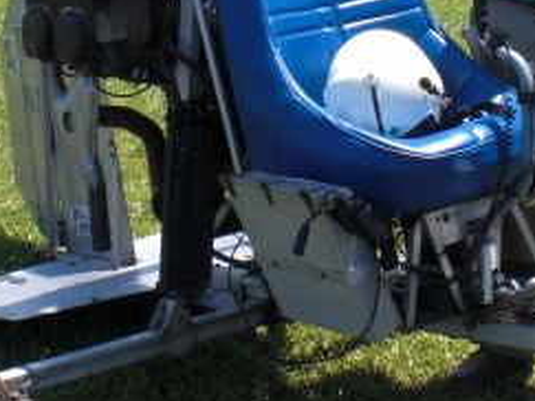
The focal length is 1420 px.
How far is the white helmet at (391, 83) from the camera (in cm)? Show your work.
Edge pixels: (323, 89), (445, 89)
True span ≈ 32.6 cm
Span in pixels = 445 - 323 = 122 px
Distance from the camera = focal length × true span / span in pixels = 1420 × 32.6 / 122 = 379.4 cm
